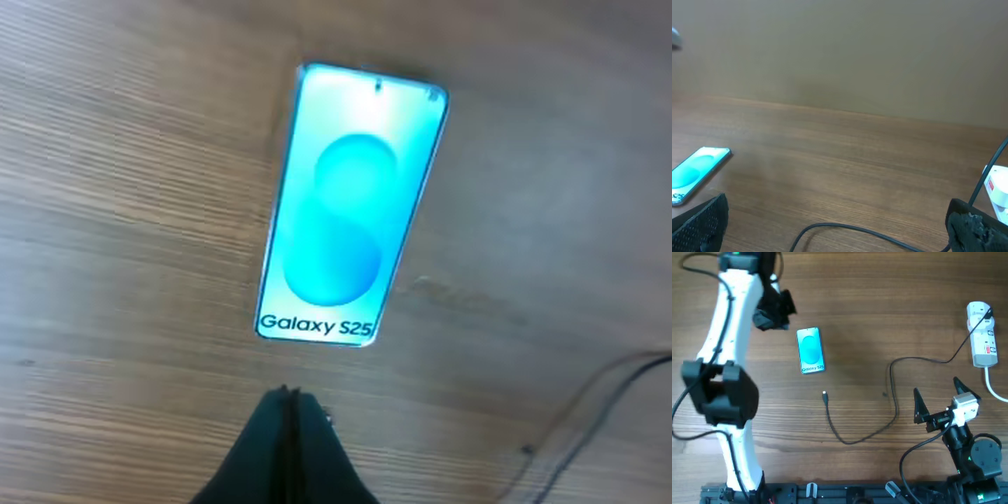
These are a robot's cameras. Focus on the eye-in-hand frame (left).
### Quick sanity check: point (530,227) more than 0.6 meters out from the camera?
no

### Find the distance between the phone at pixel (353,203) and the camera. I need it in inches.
8.8 inches

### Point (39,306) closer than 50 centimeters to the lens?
yes

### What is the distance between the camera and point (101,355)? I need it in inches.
9.5 inches

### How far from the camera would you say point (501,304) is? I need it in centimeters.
28.3 centimeters

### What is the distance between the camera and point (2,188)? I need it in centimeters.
19.0 centimeters

